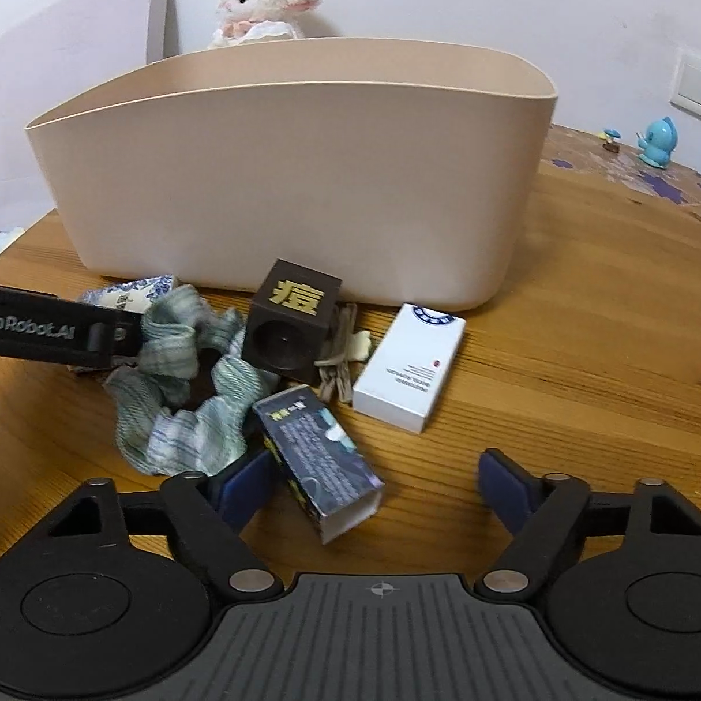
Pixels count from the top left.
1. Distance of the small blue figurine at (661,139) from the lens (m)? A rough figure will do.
About 0.41 meters
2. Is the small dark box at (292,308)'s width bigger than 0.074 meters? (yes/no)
No
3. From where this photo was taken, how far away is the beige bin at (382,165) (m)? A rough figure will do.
About 0.15 meters
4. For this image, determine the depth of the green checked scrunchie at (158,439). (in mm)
About 143 millimeters
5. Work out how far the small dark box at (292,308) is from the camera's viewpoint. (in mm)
About 166 millimeters
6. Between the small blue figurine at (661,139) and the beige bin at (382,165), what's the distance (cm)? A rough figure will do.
About 48 centimeters
